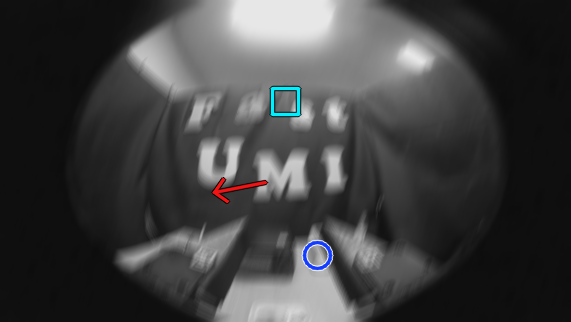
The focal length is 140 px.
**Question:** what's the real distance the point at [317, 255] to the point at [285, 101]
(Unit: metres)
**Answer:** Roughly 1.139 m.

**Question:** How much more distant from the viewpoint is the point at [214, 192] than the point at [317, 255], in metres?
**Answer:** Roughly 0.365 m.

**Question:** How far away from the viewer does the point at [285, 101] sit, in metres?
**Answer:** Roughly 1.031 m.

